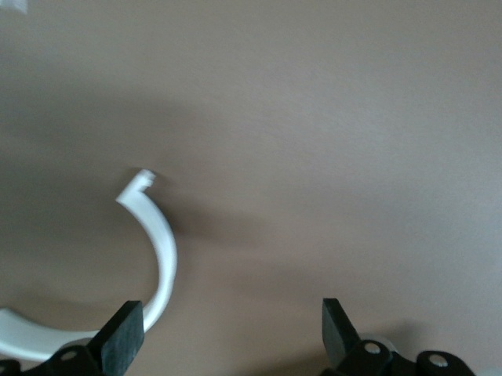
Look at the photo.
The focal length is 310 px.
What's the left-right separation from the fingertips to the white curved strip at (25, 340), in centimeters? Left 17.5 cm
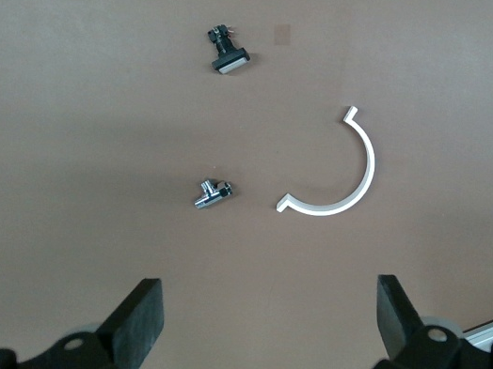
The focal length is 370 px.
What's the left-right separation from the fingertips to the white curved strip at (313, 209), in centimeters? Right 3.9 cm
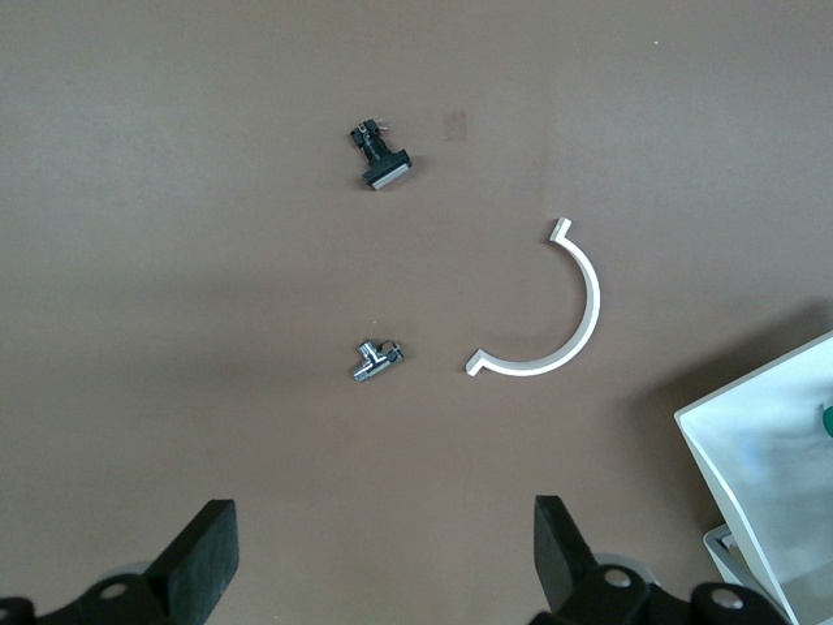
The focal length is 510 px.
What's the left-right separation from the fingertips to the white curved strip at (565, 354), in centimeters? Right 16.7 cm
